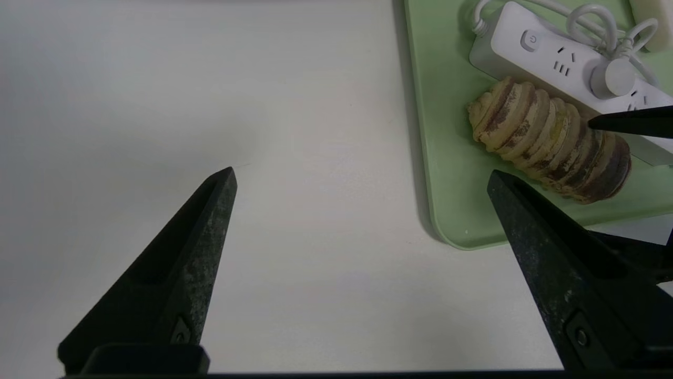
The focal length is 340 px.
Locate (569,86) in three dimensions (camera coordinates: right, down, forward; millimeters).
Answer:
(199, -90, 286)

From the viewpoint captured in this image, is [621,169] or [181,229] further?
[621,169]

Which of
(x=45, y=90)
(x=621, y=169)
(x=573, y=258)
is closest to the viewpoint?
(x=573, y=258)

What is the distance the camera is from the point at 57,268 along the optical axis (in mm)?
236

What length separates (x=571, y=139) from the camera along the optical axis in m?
0.271

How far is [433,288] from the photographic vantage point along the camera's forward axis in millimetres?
293

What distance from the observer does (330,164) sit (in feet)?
0.909

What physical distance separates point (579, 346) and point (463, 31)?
0.292 metres

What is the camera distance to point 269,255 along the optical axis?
0.266m

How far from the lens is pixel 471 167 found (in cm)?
30.1

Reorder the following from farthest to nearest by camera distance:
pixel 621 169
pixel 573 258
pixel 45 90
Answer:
1. pixel 621 169
2. pixel 45 90
3. pixel 573 258

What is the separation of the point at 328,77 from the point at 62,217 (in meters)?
0.223

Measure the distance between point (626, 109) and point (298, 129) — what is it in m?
0.291

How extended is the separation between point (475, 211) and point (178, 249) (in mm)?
271

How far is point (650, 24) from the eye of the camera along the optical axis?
30.5cm

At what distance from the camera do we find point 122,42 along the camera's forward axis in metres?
0.247

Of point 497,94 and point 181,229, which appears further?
point 497,94

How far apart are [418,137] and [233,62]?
0.535ft

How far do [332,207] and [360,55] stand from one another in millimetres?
130

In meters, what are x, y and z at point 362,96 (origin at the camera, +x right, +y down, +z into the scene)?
(0.022, -0.080, 0.284)

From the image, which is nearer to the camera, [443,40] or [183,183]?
[183,183]

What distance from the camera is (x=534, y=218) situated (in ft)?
0.312

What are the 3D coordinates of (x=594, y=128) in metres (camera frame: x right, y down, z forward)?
(0.214, -0.052, 0.277)
